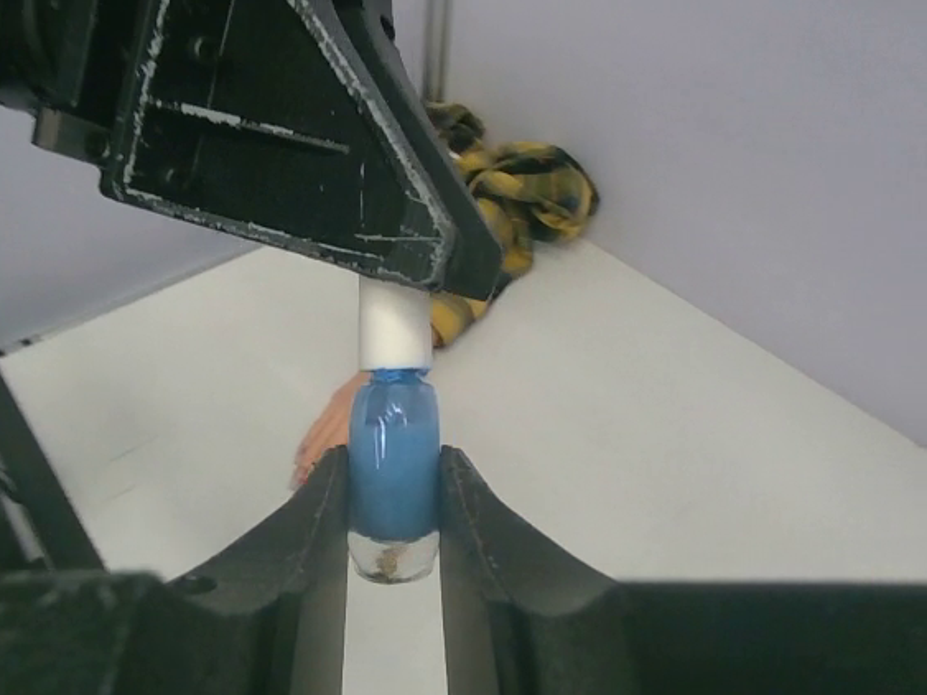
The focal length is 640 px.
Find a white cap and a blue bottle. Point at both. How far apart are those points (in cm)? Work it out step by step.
White cap: pixel (394, 312), depth ≈ 14.1 cm
Blue bottle: pixel (394, 424), depth ≈ 13.3 cm
Offset across the image ≈ 2.4 cm
Depth offset = 14.1 - 13.3 = 0.8 cm
Total distance = sqrt(offset across the image^2 + depth offset^2) = sqrt(2.4^2 + 0.8^2) = 2.5 cm
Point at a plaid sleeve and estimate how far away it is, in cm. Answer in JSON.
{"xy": [534, 193], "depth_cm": 79.5}
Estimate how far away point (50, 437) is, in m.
0.636
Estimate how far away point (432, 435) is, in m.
0.136
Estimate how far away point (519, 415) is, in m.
0.666
